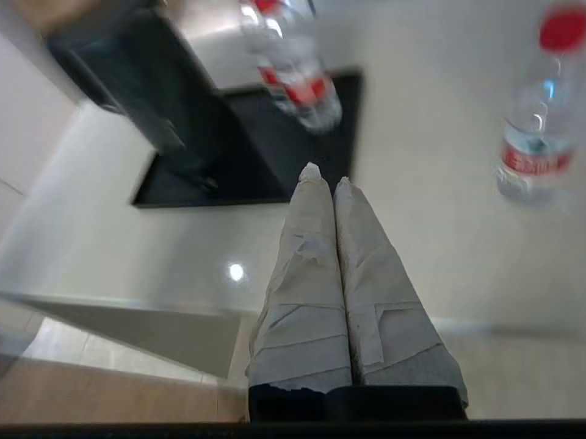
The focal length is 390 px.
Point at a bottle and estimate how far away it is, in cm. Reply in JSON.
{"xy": [292, 55], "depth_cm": 48.1}
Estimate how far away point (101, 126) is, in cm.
72.9
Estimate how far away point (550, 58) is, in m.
0.286
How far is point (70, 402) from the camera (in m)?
1.474
